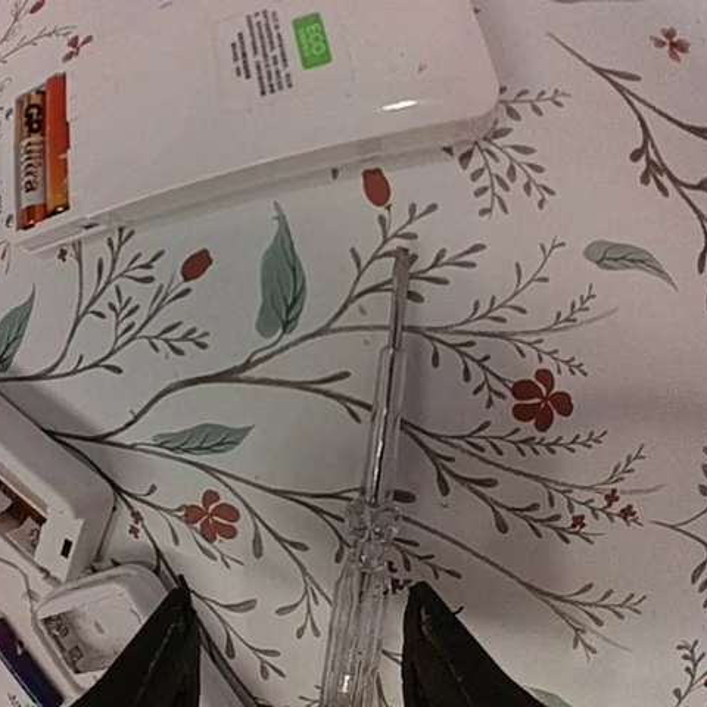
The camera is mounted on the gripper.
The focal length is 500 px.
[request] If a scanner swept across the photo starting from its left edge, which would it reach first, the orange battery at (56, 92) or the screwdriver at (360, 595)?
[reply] the orange battery
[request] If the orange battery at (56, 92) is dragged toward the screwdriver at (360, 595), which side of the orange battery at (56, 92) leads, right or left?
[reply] right
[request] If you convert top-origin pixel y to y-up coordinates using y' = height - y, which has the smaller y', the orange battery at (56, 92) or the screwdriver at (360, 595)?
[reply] the screwdriver
